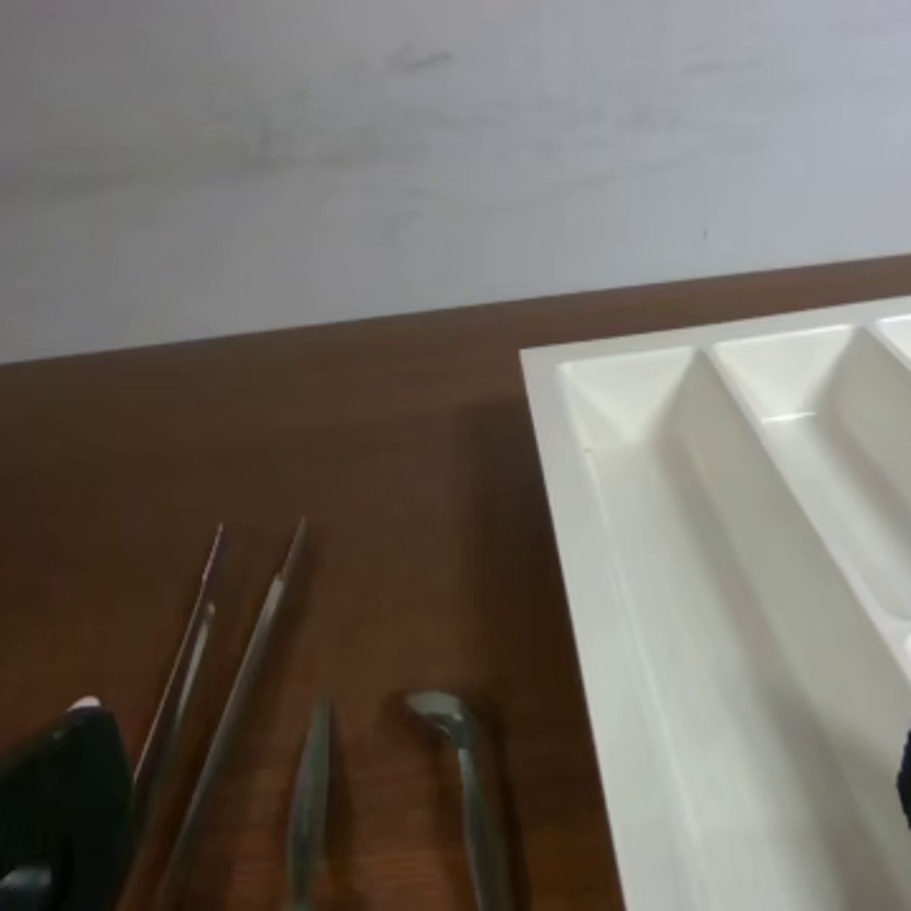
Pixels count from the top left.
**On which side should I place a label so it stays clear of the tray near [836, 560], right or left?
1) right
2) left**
2

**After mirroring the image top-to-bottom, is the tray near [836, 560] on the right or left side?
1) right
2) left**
1

